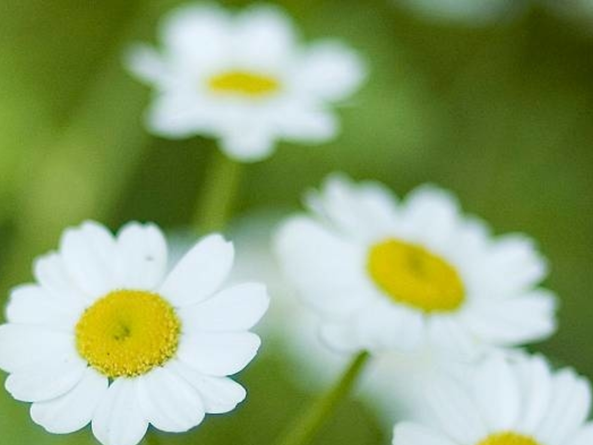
Find which of the daisy flower at x=412, y=272 and the yellow pollen disc at x=128, y=332 lies farther from the camera.
Answer: the daisy flower
From the camera, how far is the spot at x=330, y=234?
Answer: 150 mm
depth of the spot at x=205, y=396
Answer: 121 mm
Calculate the distance from the spot at x=330, y=234 to the daisy flower at x=412, y=272.
Answer: 9 mm
Could you estimate how far the spot at x=225, y=312 is from the camera?
Answer: 124 mm
